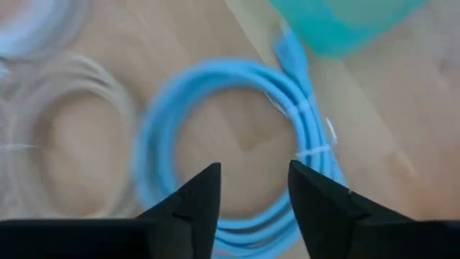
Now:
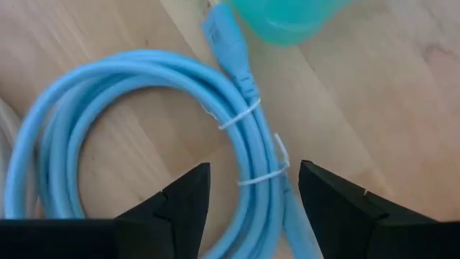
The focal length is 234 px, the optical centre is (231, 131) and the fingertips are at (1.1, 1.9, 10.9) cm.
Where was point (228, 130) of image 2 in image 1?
[293, 117]
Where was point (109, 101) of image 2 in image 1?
[202, 98]
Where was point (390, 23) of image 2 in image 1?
[417, 43]
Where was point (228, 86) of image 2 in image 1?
[293, 86]
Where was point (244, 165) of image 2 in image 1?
[302, 142]
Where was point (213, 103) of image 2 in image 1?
[282, 98]
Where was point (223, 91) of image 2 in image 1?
[289, 90]
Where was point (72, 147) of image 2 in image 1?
[173, 133]
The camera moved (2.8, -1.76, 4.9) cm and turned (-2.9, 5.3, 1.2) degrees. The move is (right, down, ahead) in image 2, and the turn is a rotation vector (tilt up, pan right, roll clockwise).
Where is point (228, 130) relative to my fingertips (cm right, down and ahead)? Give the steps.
Same point in image 1: (293, 117)
Lens distortion: small
Corrected for the turn = (293, 117) rotated by (2.9, -5.3, -1.2) degrees = (270, 104)
Parallax in x = 270 - 228 = 42 px
Pixels from centre = 270 - 231 = 39 px
Depth = (focal length * move right - pixels from centre * move ahead) / parallax = (234 * 2.8 - 39 * 4.9) / 42 = (655.2 - 191.1) / 42 = 464.1 / 42 = 11.1 cm
Right of the camera = (x - centre x) * depth / focal length = (228 - 231) * 11.1 / 234 = -0.1 cm
Down from the camera = (y - centre y) * depth / focal length = (130 - 131) * 11.1 / 234 = 0.0 cm
Offset = (right, down, depth) - fingertips = (-0.1, 0.0, 11.1) - (1.1, 1.9, 10.9) = (-1.2, -1.9, 0.2) cm
Would closing now pinch that exact spot? maybe
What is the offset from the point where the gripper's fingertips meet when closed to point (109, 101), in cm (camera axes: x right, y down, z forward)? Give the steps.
Same point in image 1: (202, 98)
Lens distortion: small
Corrected for the turn = (202, 98) rotated by (2.9, -5.3, -1.2) degrees = (179, 86)
Parallax in x = 179 - 109 = 70 px
Pixels from centre = 179 - 231 = -52 px
Depth = (focal length * move right - pixels from centre * move ahead) / parallax = (234 * 2.8 - (-52) * 4.9) / 70 = (655.2 - (-254.8)) / 70 = 910 / 70 = 13.0 cm
Right of the camera = (x - centre x) * depth / focal length = (109 - 231) * 13.0 / 234 = -6.8 cm
Down from the camera = (y - centre y) * depth / focal length = (101 - 131) * 13.0 / 234 = -1.7 cm
Offset = (right, down, depth) - fingertips = (-6.8, -1.7, 13.0) - (1.1, 1.9, 10.9) = (-7.9, -3.6, 2.1) cm
Would closing now pinch that exact spot? no
